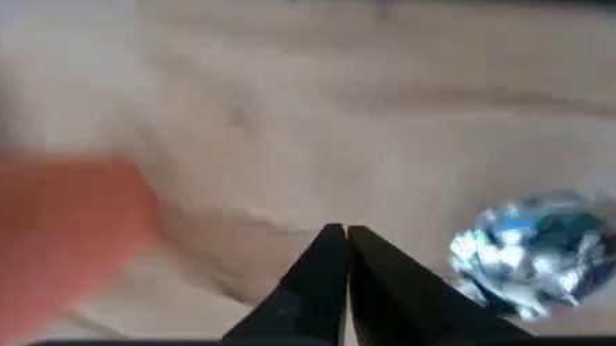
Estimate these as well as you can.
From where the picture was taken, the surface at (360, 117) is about 16.8 centimetres away.
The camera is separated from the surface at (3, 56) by 23.0 centimetres.
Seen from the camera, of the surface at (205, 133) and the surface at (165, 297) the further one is the surface at (165, 297).
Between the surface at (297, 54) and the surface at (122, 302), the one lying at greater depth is the surface at (122, 302).
